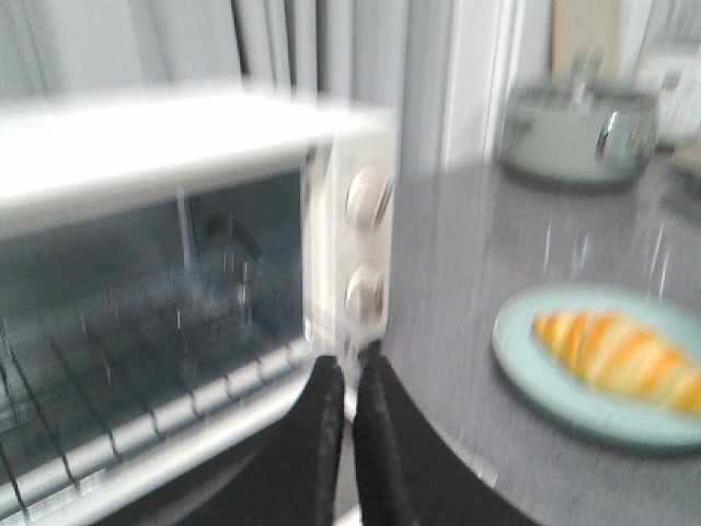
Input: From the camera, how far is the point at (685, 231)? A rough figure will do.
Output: 725 mm
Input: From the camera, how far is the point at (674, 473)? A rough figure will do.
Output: 367 mm
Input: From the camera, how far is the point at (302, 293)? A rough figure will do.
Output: 400 mm
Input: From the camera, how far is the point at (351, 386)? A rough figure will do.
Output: 104 mm
